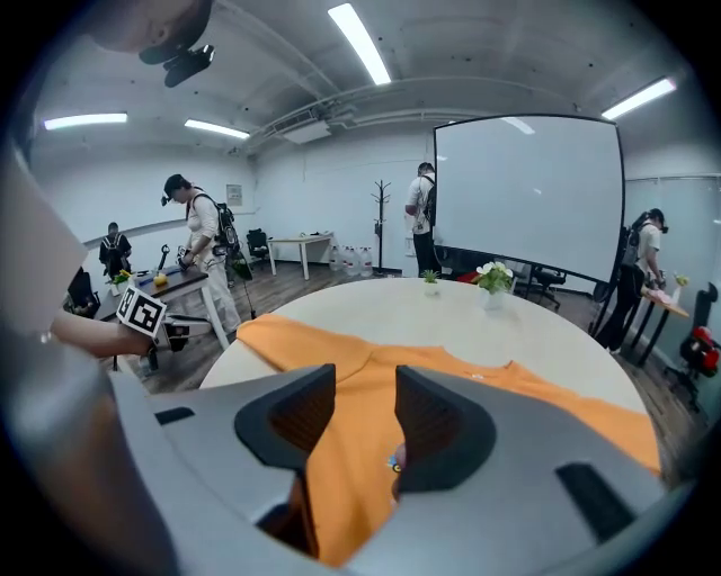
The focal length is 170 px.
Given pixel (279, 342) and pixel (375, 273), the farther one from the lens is pixel (375, 273).
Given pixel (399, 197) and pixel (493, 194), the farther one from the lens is pixel (399, 197).
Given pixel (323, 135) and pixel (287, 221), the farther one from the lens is pixel (287, 221).
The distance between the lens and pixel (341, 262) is 351cm.
